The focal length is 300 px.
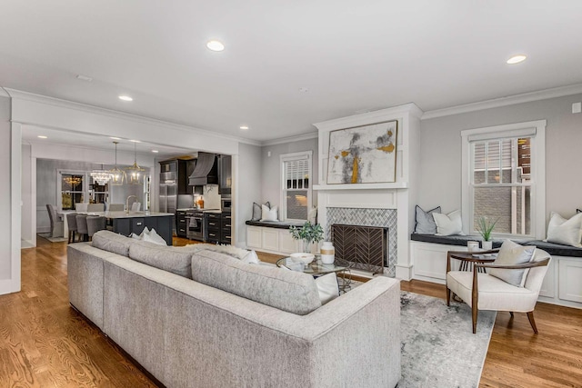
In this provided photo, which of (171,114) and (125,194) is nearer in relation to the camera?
(171,114)

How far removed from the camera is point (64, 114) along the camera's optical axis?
13.8 feet

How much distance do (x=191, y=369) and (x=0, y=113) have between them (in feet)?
14.2

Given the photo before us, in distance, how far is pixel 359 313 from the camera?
4.75 feet

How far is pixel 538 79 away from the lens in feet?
11.2

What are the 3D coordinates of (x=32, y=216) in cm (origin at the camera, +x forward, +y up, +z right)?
(723, -56, -632)

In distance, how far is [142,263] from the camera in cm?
237

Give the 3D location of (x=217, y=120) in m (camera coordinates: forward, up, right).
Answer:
(5.30, 1.32, -1.31)

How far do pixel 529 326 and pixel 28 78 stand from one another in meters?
5.98

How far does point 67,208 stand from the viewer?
31.5 feet

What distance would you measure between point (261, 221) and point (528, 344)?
16.6ft

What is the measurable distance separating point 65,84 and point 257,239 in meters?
4.41

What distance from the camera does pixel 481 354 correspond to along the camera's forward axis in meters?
2.36

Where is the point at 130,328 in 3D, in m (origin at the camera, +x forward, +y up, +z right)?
(2.16, -0.98, -1.17)

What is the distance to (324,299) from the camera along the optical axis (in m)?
1.63

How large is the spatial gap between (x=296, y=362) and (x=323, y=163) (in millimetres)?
4325

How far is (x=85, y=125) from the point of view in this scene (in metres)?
4.41

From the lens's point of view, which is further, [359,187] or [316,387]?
[359,187]

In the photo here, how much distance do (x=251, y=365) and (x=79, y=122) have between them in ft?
15.0

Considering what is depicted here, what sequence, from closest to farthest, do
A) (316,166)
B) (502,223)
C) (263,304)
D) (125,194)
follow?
(263,304) < (502,223) < (316,166) < (125,194)

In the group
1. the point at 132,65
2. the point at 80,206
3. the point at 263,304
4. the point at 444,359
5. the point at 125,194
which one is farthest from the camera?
the point at 125,194

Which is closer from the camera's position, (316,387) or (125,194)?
(316,387)

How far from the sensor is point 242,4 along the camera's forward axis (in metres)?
2.10
